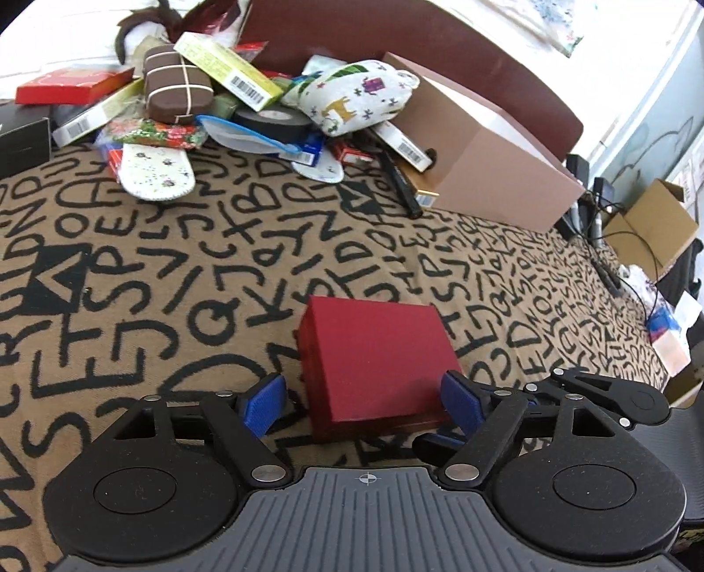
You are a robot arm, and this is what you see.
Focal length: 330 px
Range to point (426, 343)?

16.9 centimeters.

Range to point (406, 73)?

31.5 centimeters.

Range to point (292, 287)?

21.2 centimeters.

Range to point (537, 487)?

5.1 centimeters.

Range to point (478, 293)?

29.5 centimeters.

